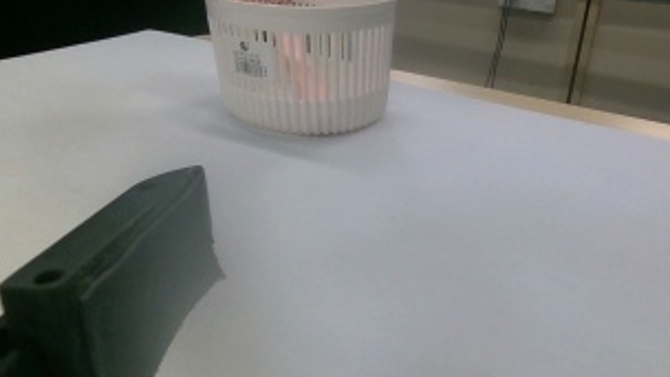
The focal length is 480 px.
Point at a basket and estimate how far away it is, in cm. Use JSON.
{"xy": [303, 54], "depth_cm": 34.2}
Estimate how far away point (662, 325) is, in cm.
21.3
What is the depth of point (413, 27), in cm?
166.3
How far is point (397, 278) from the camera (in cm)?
23.6
